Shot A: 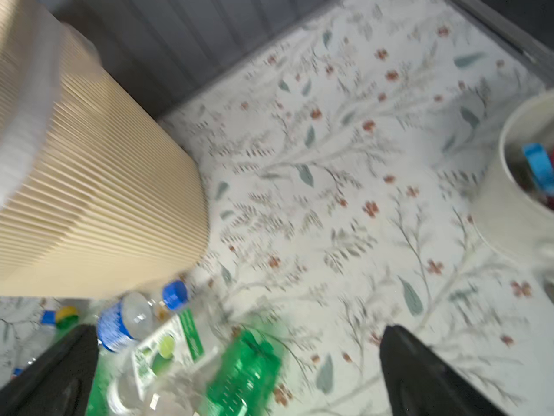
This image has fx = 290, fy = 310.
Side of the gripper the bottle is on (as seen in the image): left
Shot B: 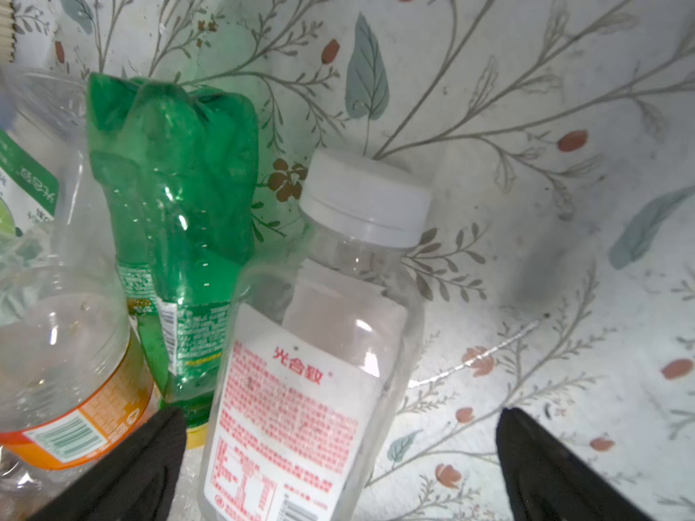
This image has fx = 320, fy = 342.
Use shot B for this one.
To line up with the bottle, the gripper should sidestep left.
